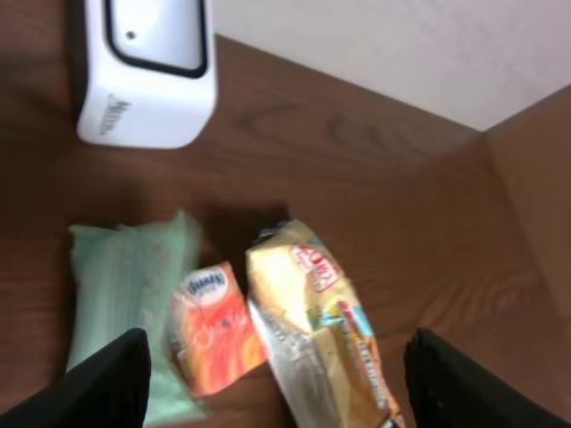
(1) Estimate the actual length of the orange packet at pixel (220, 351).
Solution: roughly 7.2 centimeters
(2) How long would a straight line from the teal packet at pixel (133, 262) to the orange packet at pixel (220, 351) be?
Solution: roughly 7.8 centimeters
